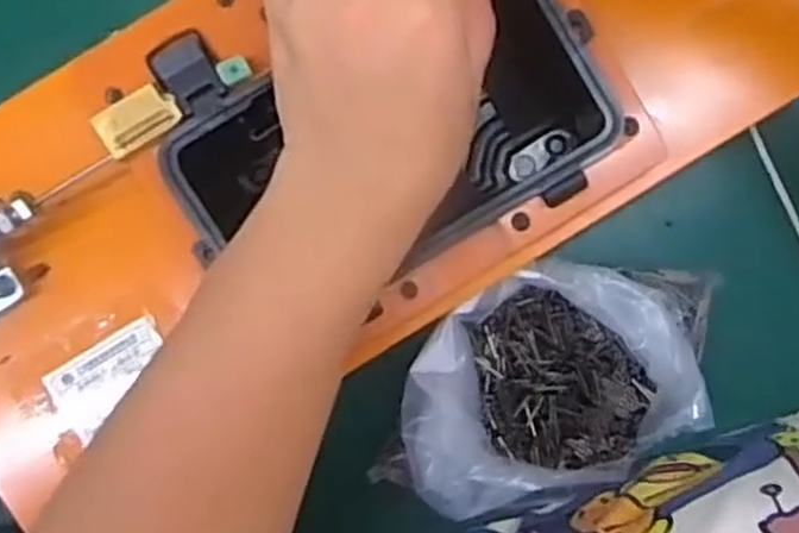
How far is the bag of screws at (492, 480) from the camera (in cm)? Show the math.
Endpoints: (368, 474), (707, 385)
Real size ≈ 18.1 cm
Size in the image = √((707 - 368)² + (474 - 385)²) = 350 px
Focal length ≈ 870 px
Depth = focal length × real size / size in the image = 870 × 18.1 / 350 = 45.0 cm
